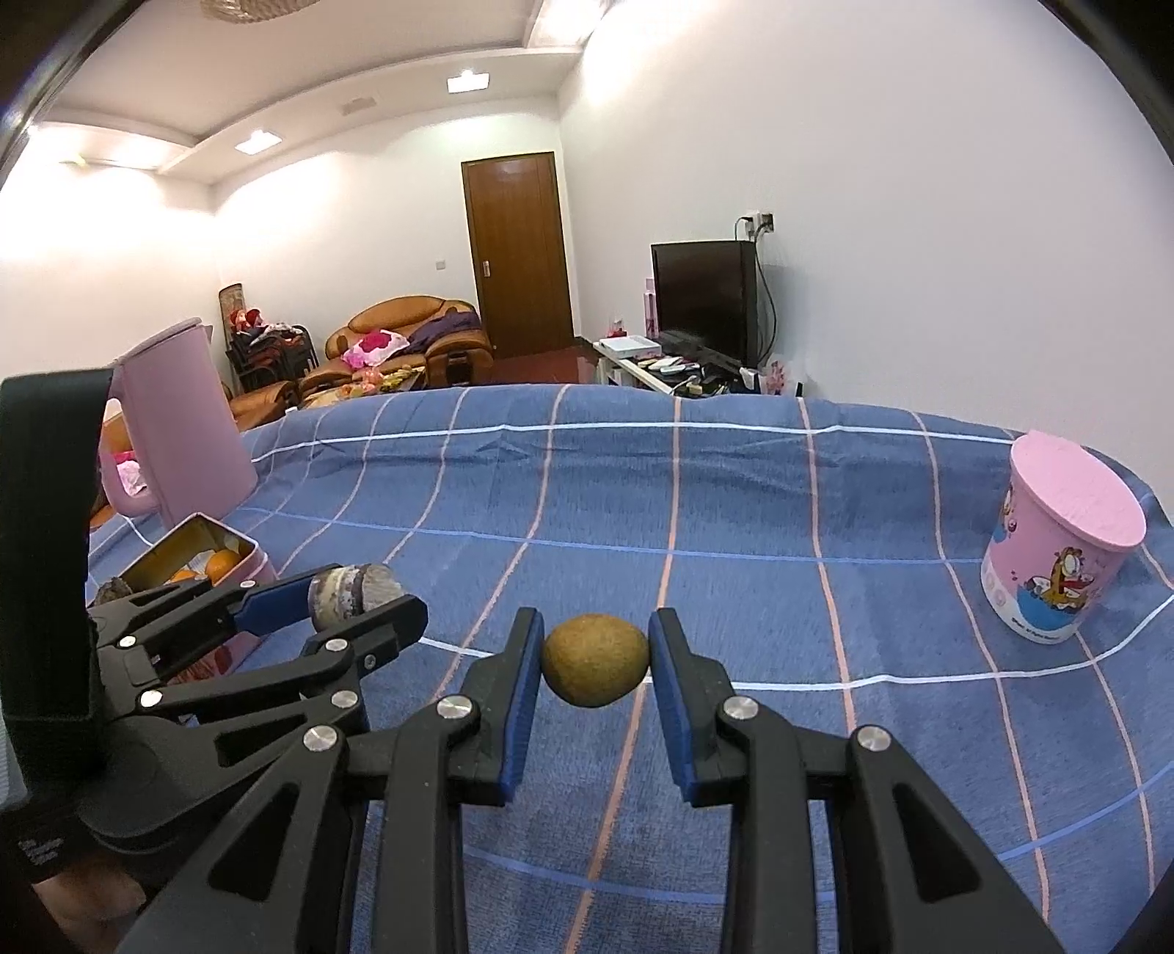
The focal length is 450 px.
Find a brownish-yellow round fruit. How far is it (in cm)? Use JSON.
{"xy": [593, 657], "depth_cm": 10.6}
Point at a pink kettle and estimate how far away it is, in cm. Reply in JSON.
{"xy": [213, 478], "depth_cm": 35.5}
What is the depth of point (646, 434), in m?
0.30
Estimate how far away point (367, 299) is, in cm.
352.2
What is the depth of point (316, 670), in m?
0.10
